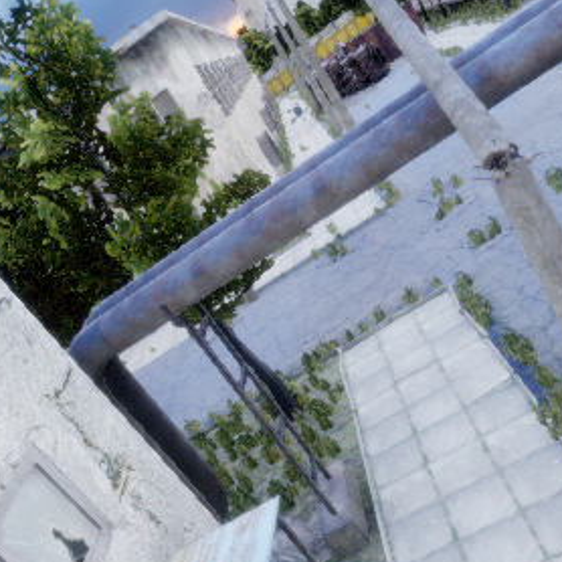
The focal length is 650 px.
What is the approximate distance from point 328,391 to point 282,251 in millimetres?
14348

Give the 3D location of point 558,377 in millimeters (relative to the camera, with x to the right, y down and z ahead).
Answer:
(4588, 1644, 10687)

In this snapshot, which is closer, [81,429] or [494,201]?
[81,429]

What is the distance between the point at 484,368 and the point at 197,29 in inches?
1351

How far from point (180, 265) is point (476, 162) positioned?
1702cm

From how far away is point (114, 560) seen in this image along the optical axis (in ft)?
21.0

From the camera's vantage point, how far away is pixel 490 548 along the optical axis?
8548 millimetres

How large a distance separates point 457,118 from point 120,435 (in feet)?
17.9

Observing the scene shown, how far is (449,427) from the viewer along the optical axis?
37.5 feet

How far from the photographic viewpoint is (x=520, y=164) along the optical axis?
6992mm

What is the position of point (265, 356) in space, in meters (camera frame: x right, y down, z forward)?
(-0.47, 2.39, 19.51)

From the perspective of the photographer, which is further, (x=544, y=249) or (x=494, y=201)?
(x=494, y=201)

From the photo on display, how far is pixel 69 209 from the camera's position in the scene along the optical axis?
13375mm

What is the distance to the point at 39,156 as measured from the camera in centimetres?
1242

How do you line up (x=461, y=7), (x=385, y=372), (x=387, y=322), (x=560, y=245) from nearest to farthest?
(x=560, y=245) < (x=385, y=372) < (x=387, y=322) < (x=461, y=7)

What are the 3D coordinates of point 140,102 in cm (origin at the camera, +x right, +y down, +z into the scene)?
(-292, -355, 1421)

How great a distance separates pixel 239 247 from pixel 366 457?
18.1 feet

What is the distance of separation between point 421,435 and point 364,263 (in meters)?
10.2

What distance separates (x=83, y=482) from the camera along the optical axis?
6793 millimetres

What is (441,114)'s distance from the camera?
8062 mm

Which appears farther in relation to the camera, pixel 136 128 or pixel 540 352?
pixel 136 128

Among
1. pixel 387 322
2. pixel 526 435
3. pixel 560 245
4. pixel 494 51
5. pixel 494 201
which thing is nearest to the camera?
pixel 560 245

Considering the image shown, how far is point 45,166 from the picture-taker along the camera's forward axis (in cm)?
1234
